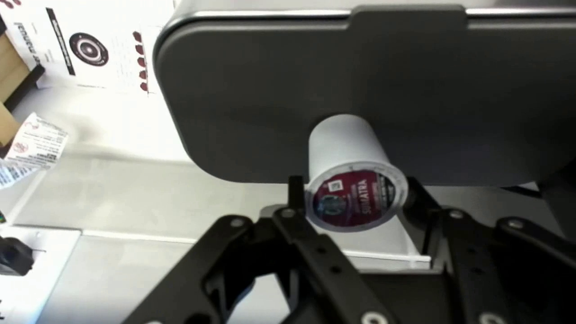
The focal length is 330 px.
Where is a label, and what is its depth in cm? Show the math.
Position in the image: (354, 196)
Edges: (312, 200), (394, 197)
Size in the image = √((394 − 312)² + (200 − 197)²) = 82 px
True size ≈ 3.9 cm
Distance = focal length × true size ÷ size in the image = 330 × 3.9 ÷ 82 = 15.7 cm
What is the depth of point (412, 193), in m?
0.149
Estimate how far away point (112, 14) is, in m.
0.357
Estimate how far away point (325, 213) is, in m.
0.159
